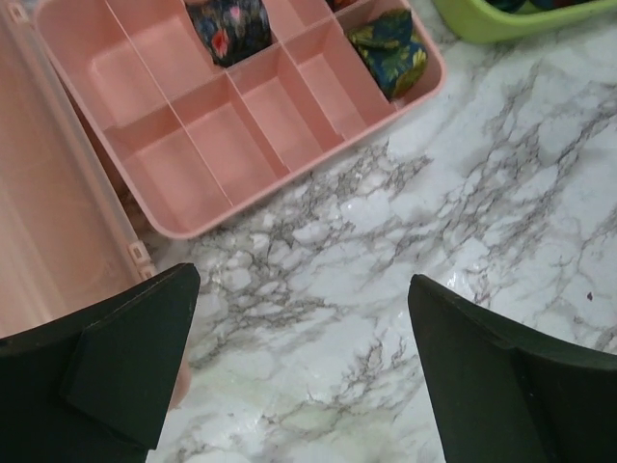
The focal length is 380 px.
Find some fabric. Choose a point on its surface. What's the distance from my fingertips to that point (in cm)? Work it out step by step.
Where the fingertips would meet: at (294, 283), depth ≈ 14.9 cm
Fabric: at (388, 45), depth ≈ 34.8 cm
Ahead = object depth - fingertip depth = 34.8 - 14.9 = 19.9 cm
Right of the fingertips ≈ 7.9 cm
Down from the fingertips ≈ -19.5 cm
Total distance = √(ahead² + right² + down²) = √(19.9² + 7.9² + (-19.5)²) = 29.0 cm
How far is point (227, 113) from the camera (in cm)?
40.2
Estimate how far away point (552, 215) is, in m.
0.457
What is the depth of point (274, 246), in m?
0.407
